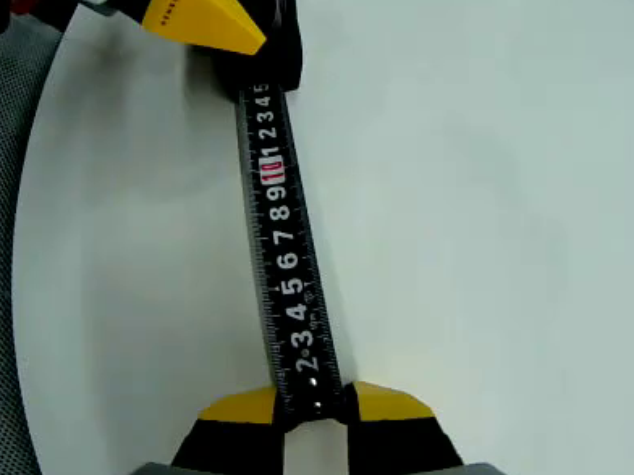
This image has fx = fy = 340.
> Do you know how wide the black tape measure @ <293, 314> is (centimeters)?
Around 2.3 cm
